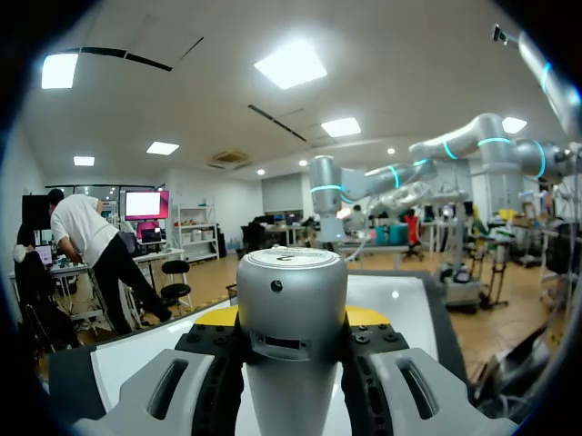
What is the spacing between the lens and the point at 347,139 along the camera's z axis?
12.124 ft

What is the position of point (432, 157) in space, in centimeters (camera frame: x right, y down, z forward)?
(55.7, -27.6, 60.7)

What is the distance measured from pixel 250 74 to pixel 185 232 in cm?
406.4

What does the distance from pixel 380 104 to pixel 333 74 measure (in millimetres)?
985

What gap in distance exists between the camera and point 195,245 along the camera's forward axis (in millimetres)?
4552

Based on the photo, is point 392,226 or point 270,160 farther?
point 270,160

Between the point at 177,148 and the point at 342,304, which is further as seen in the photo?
the point at 177,148

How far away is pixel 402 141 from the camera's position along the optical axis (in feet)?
11.061

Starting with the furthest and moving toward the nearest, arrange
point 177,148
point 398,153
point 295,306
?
point 398,153, point 177,148, point 295,306

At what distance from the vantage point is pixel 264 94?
6.810 feet

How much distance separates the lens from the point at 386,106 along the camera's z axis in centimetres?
228.9

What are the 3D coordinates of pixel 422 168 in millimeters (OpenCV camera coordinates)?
(527, -236, 653)

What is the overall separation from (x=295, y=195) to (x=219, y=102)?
12.715ft

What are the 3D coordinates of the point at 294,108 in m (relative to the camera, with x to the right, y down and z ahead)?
(-0.025, -1.731, 2.489)

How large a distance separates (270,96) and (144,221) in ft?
7.507

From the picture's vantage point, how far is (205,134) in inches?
116.07

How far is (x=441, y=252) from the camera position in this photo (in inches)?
148.04

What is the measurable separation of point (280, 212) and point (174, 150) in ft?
11.886

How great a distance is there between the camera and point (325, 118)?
2821 millimetres

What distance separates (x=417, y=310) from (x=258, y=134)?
3643 mm

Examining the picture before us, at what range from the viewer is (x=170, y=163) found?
12.858ft

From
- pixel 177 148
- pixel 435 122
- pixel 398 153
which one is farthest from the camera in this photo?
pixel 398 153

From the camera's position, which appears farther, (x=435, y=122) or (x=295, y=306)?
(x=435, y=122)
